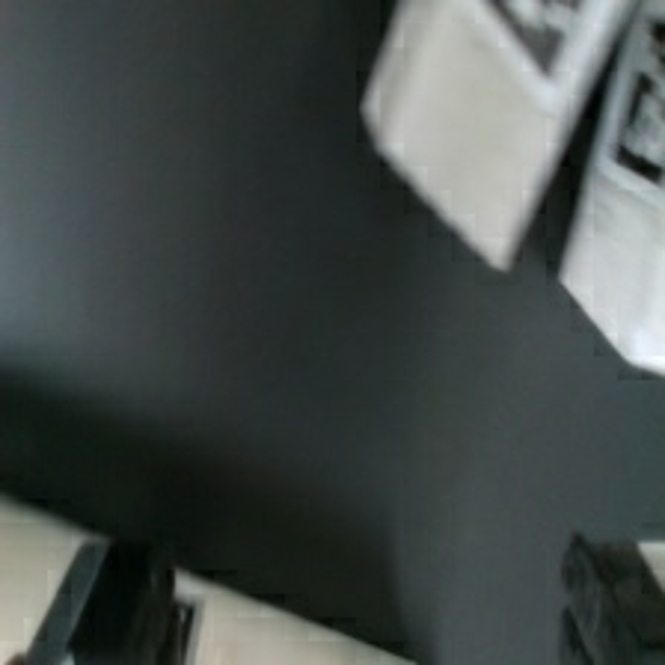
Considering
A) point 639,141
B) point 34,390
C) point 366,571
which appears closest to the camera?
point 639,141

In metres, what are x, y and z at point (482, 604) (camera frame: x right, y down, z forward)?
(0.048, 0.051, 0.155)

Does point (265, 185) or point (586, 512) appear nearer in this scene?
point (265, 185)

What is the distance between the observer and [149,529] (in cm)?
14.0

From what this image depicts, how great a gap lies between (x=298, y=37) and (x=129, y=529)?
0.093 meters

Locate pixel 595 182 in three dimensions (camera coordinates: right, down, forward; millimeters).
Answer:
(65, -20, 118)

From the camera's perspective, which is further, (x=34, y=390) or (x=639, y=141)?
(x=34, y=390)

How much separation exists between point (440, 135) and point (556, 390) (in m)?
0.074

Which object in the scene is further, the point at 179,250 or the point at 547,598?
the point at 547,598

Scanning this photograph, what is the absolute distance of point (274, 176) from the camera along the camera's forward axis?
0.121 metres

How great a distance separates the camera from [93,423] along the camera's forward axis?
131 millimetres

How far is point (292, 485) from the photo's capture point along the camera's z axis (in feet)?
0.460

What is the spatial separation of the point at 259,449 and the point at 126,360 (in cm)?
3.9

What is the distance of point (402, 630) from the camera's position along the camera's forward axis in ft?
0.508

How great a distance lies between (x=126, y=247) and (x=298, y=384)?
5.0 cm

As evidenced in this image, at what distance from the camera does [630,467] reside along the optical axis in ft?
0.481

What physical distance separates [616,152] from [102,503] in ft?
0.482

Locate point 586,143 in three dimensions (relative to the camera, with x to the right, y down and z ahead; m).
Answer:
(0.065, -0.027, 0.124)

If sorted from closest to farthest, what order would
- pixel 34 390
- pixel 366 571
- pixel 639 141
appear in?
pixel 639 141 < pixel 34 390 < pixel 366 571

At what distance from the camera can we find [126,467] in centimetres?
13.5

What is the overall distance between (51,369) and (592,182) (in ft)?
0.474

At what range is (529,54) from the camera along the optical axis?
0.088m

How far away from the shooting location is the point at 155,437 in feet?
0.438
